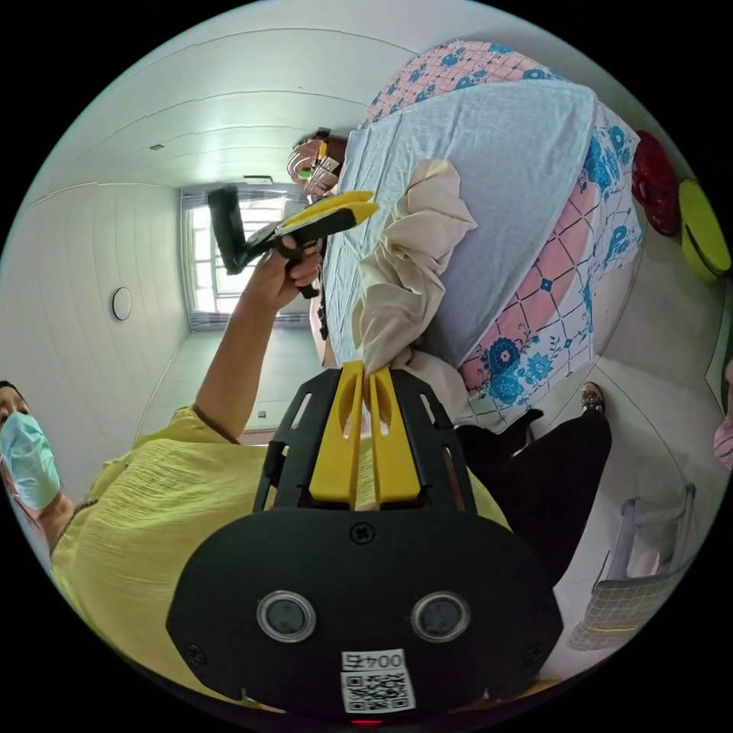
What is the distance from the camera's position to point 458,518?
46mm

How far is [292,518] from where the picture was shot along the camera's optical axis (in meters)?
0.05

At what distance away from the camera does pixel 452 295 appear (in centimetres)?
38.1

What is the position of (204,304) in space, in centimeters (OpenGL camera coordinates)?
(-364.8, 149.9, -382.2)

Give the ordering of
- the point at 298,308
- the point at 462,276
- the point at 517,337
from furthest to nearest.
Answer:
1. the point at 298,308
2. the point at 462,276
3. the point at 517,337

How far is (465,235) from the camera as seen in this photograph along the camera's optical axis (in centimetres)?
32.5

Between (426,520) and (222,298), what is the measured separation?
526.5 centimetres

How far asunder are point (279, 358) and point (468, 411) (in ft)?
13.31

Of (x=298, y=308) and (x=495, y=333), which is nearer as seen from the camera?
(x=495, y=333)

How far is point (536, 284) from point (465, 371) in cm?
19.4

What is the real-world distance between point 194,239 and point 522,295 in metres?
5.25

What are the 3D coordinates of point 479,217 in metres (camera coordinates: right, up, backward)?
(0.197, 0.269, -0.287)

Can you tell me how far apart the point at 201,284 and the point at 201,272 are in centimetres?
27.4

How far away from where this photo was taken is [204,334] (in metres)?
3.91

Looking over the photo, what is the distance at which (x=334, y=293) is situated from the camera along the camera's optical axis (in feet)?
3.91

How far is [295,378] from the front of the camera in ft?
12.17

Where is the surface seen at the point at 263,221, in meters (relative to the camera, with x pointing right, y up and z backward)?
(-2.025, 2.906, -3.265)

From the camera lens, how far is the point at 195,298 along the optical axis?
3.66 m

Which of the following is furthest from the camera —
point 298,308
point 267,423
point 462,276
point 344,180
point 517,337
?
point 298,308

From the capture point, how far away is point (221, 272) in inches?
140.86

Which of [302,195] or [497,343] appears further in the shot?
[302,195]

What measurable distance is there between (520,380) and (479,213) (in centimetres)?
29.5

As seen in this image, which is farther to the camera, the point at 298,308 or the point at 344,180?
the point at 298,308
